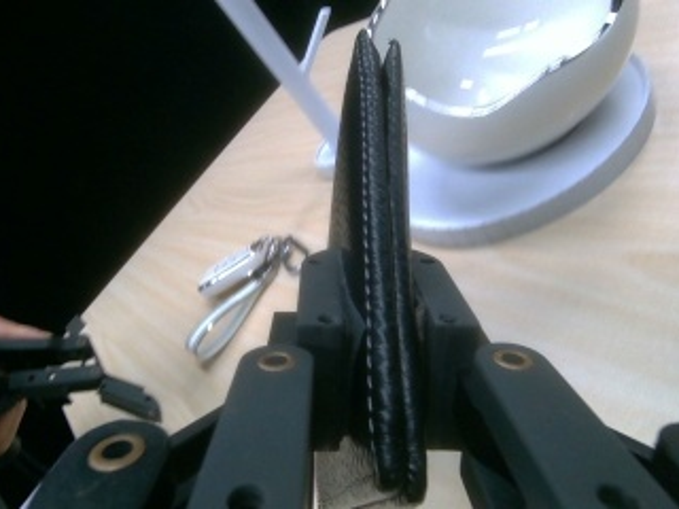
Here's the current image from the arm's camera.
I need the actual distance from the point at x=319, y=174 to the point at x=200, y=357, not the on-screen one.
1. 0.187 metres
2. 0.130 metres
1
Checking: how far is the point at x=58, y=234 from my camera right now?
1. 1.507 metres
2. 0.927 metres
2
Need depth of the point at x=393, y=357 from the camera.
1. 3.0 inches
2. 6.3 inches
1
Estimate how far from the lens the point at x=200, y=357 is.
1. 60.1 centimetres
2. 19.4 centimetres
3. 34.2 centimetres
3
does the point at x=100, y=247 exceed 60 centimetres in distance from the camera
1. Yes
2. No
1
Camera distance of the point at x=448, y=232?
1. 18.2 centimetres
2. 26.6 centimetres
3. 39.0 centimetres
2
